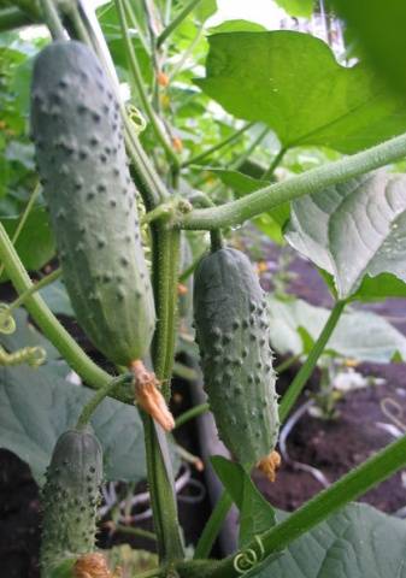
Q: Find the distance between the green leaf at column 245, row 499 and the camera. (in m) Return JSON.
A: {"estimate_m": 0.41}
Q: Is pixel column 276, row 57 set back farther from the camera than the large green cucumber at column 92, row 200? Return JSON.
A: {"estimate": true}
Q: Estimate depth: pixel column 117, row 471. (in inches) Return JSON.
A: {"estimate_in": 23}
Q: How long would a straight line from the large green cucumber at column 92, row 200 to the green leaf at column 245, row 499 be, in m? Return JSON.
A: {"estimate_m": 0.14}
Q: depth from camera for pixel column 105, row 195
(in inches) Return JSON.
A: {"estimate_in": 13}
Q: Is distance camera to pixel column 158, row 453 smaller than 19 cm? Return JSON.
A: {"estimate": false}
